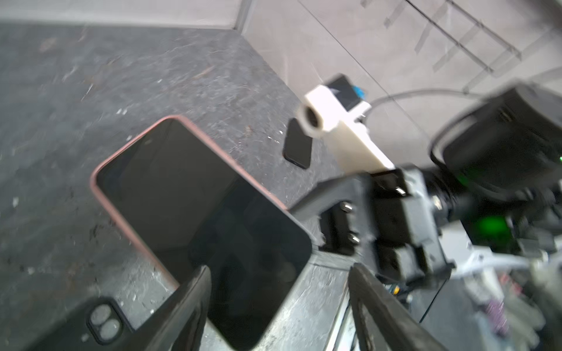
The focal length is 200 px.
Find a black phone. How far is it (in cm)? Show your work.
Position in the image: (178, 195)
Edges: (130, 142), (282, 302)
Span in pixels = √((282 − 130)² + (302 − 142)²) = 221 px
True span ≈ 14.9 cm
Depth = focal length × true span ÷ span in pixels = 200 × 14.9 ÷ 221 = 13.5 cm
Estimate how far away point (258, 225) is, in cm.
12.8
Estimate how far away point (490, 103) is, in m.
0.13
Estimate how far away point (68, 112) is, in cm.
29.6
